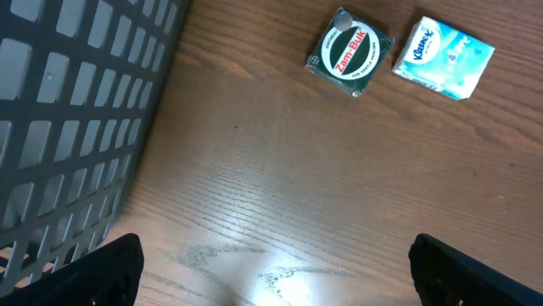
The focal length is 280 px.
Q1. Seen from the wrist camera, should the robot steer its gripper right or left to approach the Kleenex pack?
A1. right

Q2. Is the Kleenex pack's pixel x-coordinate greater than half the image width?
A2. yes

